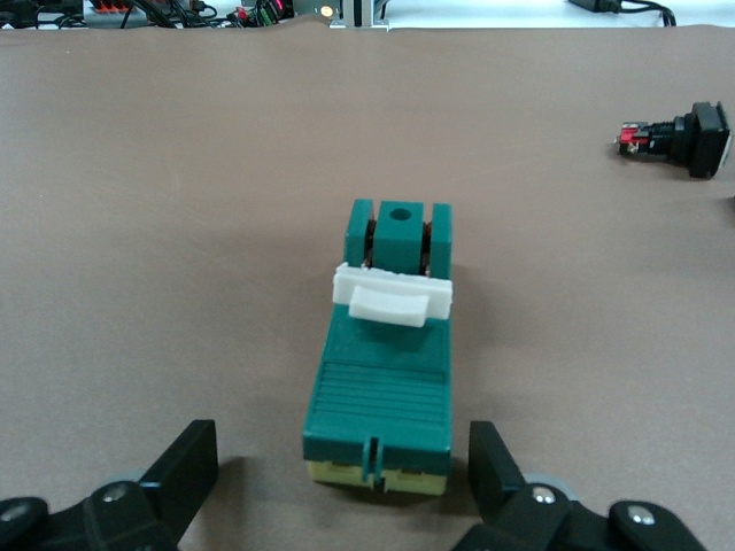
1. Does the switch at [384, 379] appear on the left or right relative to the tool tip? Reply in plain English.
For alignment with the switch at [384, 379], the direction of travel is right.
